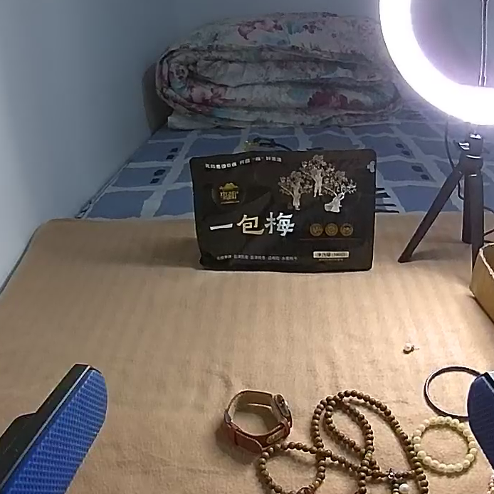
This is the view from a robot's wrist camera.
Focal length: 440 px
[request] Is the statement that the watch outsizes the black snack bag at [267, 211] in real life untrue?
[reply] yes
[request] If the ratio of the length of the watch to the length of the black snack bag at [267, 211] were reported as less than 1, would that be an error?
[reply] no
